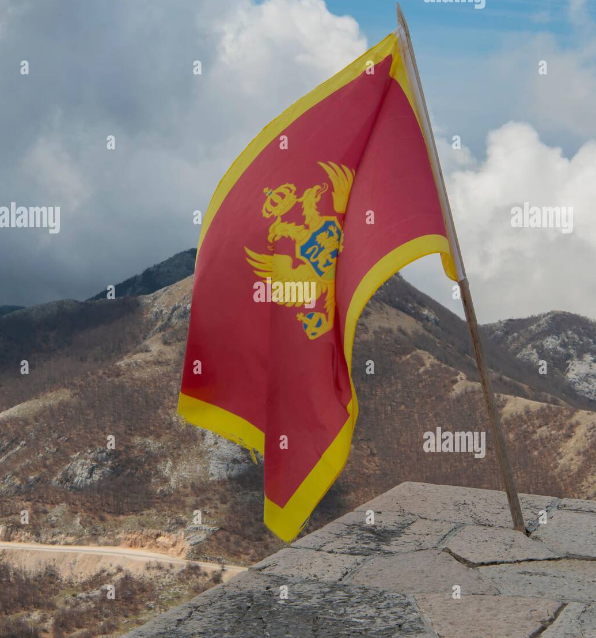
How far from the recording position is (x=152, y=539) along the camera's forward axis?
29397 millimetres

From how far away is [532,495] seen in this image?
7.03m

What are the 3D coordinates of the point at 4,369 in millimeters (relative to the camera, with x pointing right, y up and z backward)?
(-23667, -4041, -62396)

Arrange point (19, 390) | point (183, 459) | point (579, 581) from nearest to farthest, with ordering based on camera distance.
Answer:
point (579, 581) < point (183, 459) < point (19, 390)

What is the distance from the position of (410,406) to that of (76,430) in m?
17.6

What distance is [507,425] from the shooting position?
123 feet

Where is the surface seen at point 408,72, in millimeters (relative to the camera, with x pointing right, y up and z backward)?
(796, 1772, -5622)

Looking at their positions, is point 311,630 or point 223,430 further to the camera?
point 223,430

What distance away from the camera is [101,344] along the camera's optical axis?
61261 millimetres

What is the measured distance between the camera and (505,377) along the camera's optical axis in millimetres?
52974

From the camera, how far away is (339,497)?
35.2 m

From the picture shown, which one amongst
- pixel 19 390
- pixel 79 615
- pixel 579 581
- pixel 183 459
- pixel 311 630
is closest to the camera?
pixel 311 630

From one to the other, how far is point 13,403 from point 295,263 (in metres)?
52.1

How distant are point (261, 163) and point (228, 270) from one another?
0.83m

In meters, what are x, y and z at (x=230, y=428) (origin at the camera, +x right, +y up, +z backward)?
(-0.46, -0.74, -5.28)

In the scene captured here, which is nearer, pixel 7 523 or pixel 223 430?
pixel 223 430

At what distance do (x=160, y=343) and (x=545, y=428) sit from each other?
2373 centimetres

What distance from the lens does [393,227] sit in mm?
5161

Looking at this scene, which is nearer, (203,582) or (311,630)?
(311,630)

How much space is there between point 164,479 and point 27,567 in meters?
9.56

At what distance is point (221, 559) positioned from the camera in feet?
88.4

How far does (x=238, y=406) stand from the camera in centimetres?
527

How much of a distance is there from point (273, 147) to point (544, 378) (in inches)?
2509
